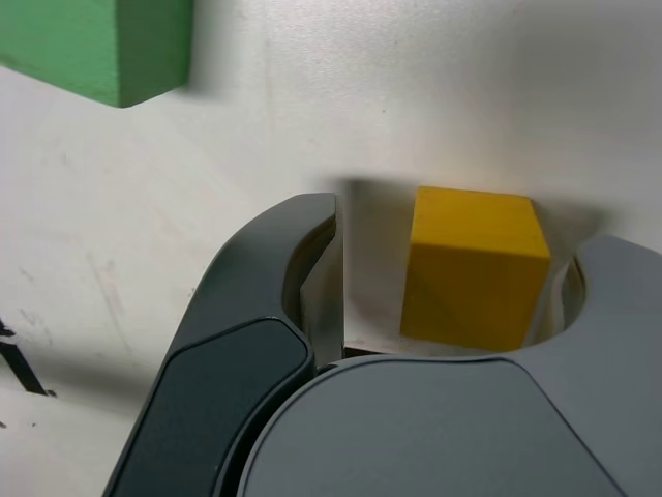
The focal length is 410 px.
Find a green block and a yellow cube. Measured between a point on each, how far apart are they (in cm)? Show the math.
Green block: pixel (116, 52), depth ≈ 11.1 cm
Yellow cube: pixel (479, 253), depth ≈ 11.0 cm
Gap in the image plane ≈ 11.4 cm
Depth gap = 11.1 - 11.0 = 0.1 cm
Distance = √(gap in the image plane² + depth gap²) = √(11.4² + 0.1²) = 11.4 cm
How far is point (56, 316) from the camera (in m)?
0.257
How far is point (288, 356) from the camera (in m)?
0.069
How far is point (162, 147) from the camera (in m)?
0.168
